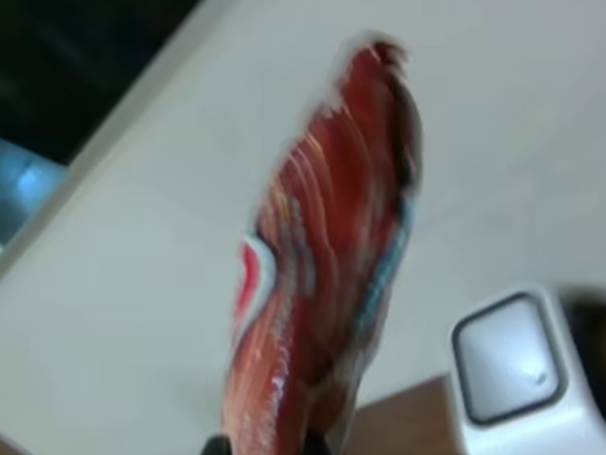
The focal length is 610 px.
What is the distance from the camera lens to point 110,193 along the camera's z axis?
1.785 feet

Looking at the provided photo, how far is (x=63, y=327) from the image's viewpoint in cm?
68.9

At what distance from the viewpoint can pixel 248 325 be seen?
0.087 metres

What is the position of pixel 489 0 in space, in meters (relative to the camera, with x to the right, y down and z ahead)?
(0.110, -0.134, 0.379)

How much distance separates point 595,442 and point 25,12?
1.901ft

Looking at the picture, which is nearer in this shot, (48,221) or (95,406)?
(48,221)

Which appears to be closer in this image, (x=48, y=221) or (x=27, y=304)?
(x=48, y=221)

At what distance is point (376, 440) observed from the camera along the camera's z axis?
572mm

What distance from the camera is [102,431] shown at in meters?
0.807

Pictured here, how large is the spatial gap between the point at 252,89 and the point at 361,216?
37.4 cm

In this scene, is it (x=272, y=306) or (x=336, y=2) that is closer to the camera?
(x=272, y=306)

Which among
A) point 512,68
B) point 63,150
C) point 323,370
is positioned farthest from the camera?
point 63,150

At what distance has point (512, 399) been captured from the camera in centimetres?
38.9

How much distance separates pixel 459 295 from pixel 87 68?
401 mm

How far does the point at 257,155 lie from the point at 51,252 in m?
0.274

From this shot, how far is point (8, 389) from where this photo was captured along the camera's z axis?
81.2 cm

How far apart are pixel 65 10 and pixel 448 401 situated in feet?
1.615

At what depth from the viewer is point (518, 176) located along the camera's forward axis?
0.439 meters

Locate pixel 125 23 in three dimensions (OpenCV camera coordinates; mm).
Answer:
(-159, -181, 545)

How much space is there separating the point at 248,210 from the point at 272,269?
1.400 feet

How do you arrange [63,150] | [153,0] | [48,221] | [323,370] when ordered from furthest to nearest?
[63,150] → [48,221] → [153,0] → [323,370]

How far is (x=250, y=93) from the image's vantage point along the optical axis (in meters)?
0.451

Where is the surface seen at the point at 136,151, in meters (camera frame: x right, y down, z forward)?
(-0.140, -0.063, 0.509)
